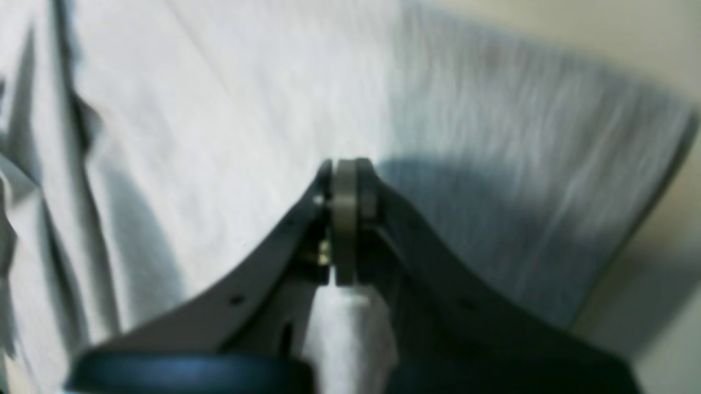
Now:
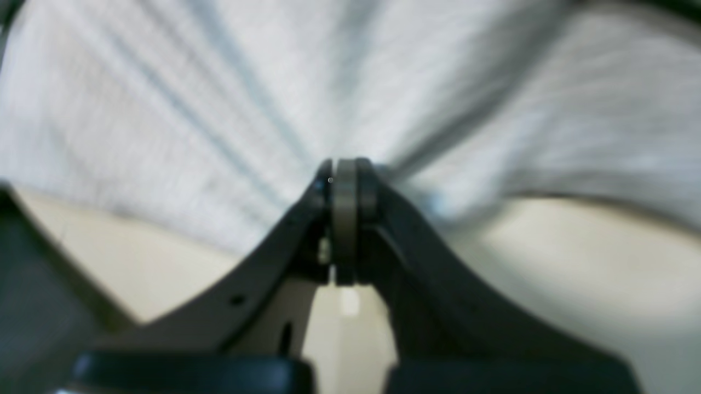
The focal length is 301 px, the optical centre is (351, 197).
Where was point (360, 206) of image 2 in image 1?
on the gripper
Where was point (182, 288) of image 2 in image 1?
out of view
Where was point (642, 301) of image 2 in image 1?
out of view
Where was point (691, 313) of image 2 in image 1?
out of view
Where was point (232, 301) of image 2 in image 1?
on the gripper
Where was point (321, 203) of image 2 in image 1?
on the gripper
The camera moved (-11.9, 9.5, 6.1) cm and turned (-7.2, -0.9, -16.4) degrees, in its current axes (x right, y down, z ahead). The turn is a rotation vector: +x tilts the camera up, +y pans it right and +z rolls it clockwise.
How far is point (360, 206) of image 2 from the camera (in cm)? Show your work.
Match in image 1: it moves with the camera, so can't triangulate
Depth by eye ≈ 9.1 cm
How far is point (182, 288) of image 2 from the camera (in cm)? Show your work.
Match in image 1: out of view, so can't triangulate
Depth by eye ≈ 16.1 cm
